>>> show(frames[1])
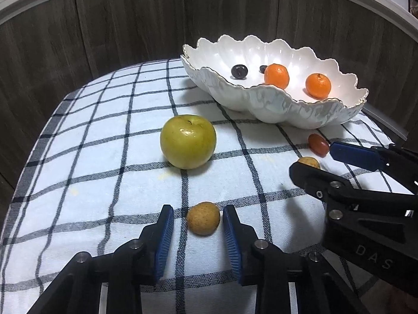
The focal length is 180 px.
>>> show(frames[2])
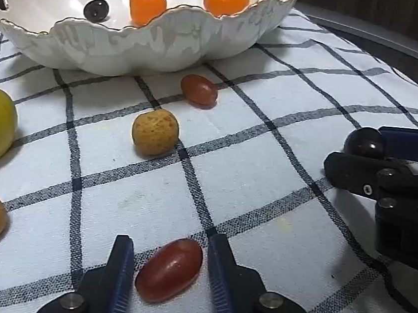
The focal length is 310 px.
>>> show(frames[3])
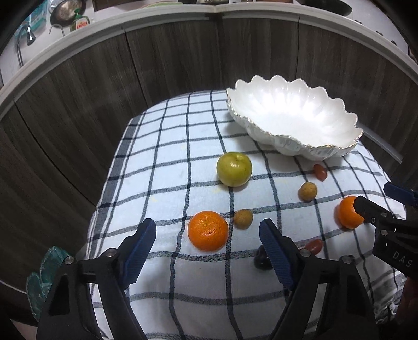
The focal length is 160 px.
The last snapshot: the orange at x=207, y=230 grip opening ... 4.4cm.
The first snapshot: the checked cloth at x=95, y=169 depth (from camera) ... 16.5cm.
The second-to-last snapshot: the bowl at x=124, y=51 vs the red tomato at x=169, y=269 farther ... The bowl.
